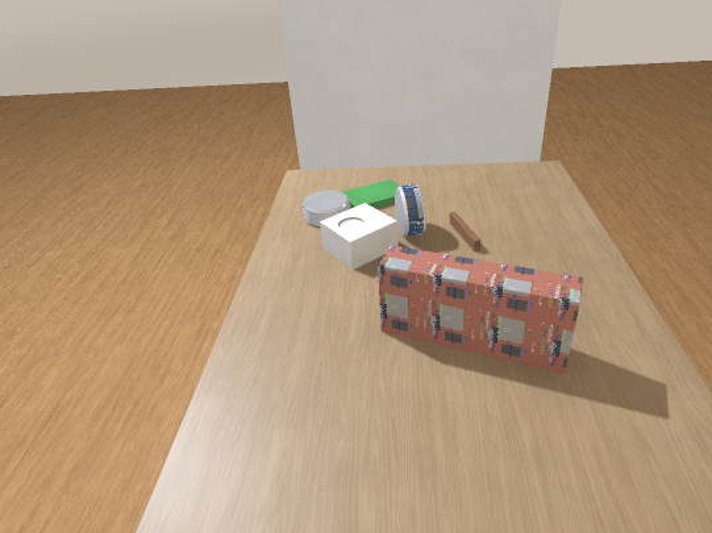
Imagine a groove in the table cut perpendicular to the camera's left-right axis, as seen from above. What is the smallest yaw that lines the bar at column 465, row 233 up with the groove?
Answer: around 12°
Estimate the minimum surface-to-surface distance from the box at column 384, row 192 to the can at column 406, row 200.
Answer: around 7cm
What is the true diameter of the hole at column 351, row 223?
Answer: around 4cm
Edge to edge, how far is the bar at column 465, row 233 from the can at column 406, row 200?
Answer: around 6cm
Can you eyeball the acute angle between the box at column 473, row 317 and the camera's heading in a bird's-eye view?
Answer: around 64°
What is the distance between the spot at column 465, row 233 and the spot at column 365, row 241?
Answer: around 17cm
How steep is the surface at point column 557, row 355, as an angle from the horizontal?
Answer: around 90°
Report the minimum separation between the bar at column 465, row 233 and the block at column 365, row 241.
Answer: around 11cm
